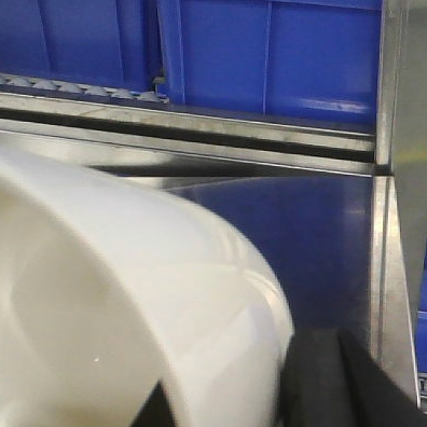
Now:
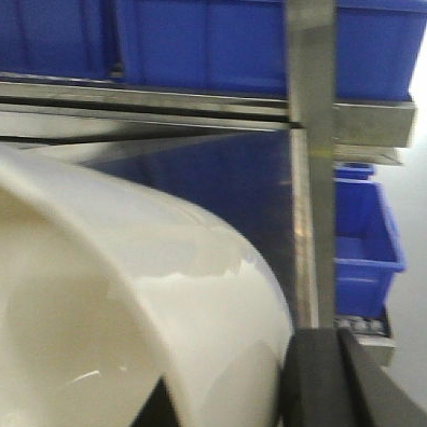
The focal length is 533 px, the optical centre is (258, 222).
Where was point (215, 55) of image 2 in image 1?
[281, 72]
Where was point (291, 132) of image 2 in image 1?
[376, 178]
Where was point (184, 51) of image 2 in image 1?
[243, 65]
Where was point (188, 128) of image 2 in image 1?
[242, 165]
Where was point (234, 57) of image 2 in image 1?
[306, 76]
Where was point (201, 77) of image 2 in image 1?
[262, 97]
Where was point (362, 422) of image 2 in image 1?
on the gripper
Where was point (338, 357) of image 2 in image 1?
on the gripper
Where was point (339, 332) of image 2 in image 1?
on the gripper
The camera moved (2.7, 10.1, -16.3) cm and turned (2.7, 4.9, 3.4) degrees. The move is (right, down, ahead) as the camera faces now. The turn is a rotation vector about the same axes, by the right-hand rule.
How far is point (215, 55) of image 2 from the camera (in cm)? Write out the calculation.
Match in image 1: (281, 72)
Lens distortion: small
Corrected for the turn = (281, 72) rotated by (-2.7, -4.9, -3.4) degrees = (227, 99)
Shift in y = 99 - 55 = 44 px
Pixels from centre = 99 - 222 = -123 px
Depth = (focal length * move down - pixels from centre * move ahead) / shift = (533 * 10.1 - (-123) * (-16.3)) / 44 = (5383.3 - 2004.9) / 44 = 3378.4 / 44 = 76.8 cm
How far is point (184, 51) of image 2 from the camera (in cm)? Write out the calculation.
Match in image 1: (243, 65)
Lens distortion: small
Corrected for the turn = (243, 65) rotated by (-2.7, -4.9, -3.4) degrees = (189, 93)
Shift in y = 93 - 51 = 42 px
Pixels from centre = 93 - 222 = -129 px
Depth = (focal length * move down - pixels from centre * move ahead) / shift = (533 * 10.1 - (-129) * (-16.3)) / 42 = (5383.3 - 2102.7) / 42 = 3280.6 / 42 = 78.1 cm
